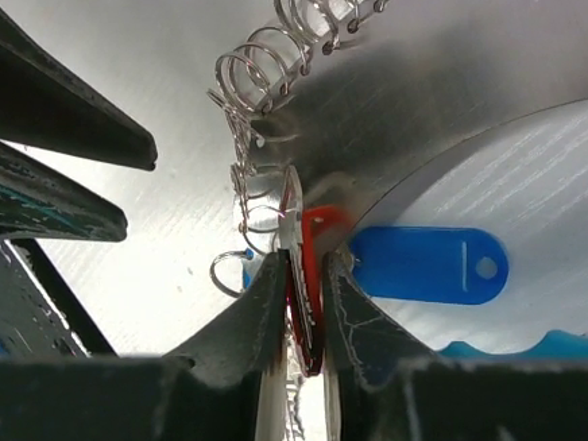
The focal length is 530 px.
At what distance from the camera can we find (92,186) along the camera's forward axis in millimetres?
223

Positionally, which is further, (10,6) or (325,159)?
(10,6)

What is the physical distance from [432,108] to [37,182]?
10.3 centimetres

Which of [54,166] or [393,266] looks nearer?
[393,266]

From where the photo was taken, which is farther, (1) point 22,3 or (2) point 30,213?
(1) point 22,3

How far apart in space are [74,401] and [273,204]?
0.470 ft

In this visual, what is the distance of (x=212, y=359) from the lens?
77 mm

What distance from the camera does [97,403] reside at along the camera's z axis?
33mm

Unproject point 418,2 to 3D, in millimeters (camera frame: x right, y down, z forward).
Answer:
(34, -59, 138)

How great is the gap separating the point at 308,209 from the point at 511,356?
0.073 m

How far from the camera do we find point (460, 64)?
0.137 m

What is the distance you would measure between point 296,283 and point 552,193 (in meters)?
0.071

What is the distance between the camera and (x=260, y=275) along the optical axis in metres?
0.124

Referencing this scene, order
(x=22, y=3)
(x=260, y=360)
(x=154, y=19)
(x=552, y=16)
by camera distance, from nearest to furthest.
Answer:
(x=260, y=360) → (x=552, y=16) → (x=154, y=19) → (x=22, y=3)

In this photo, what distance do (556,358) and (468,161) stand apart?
6.0cm

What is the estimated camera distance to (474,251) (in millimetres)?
147

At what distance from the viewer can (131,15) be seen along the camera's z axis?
18.8 cm

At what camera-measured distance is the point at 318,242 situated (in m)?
0.153

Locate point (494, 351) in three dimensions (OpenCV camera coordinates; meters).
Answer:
(0.059, 0.039, 0.154)

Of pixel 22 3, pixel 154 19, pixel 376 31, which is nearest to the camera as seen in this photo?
pixel 376 31

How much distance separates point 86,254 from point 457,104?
17.3 centimetres

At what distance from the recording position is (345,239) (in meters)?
0.163

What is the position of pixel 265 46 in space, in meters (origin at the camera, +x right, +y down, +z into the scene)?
(-0.009, -0.054, 0.162)
